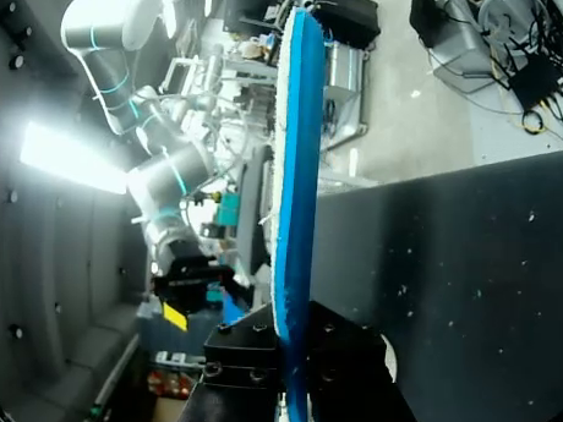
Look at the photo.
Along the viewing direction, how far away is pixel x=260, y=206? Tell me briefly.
Roughly 134cm.
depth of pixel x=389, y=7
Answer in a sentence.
It's roughly 141cm from the lens.
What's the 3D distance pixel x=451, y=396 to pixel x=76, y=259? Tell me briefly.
Approximately 444cm.
